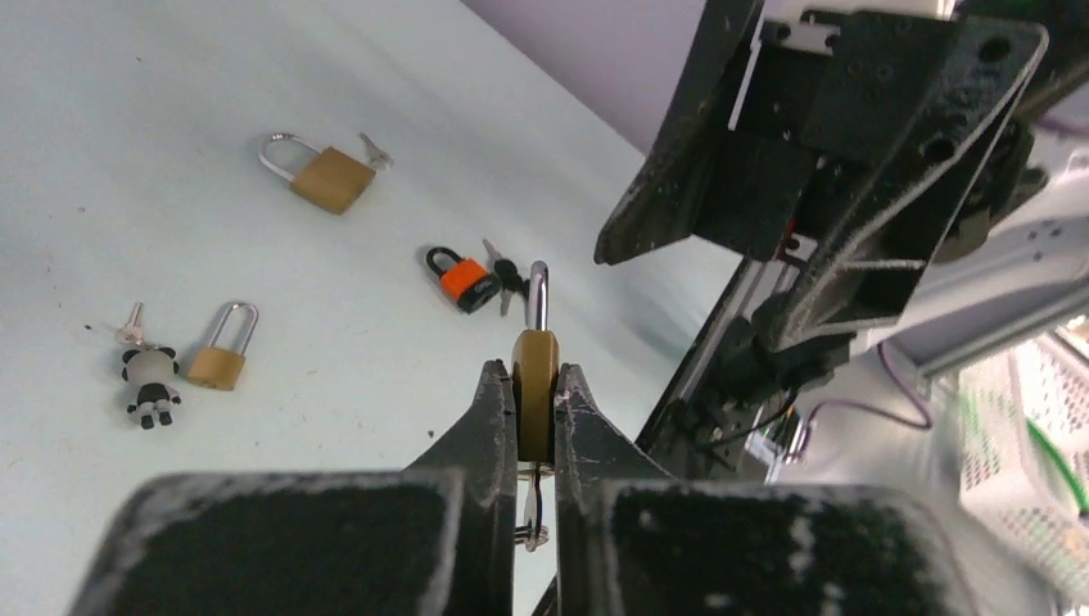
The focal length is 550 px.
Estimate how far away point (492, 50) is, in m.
0.773
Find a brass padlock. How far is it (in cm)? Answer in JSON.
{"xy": [217, 365], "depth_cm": 38.6}
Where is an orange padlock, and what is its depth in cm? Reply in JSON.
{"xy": [470, 282], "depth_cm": 50.9}
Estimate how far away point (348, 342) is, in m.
0.450
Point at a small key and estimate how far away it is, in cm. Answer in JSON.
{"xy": [130, 334], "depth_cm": 38.1}
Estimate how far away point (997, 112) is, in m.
0.164
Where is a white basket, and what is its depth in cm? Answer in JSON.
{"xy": [1015, 497], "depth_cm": 59.9}
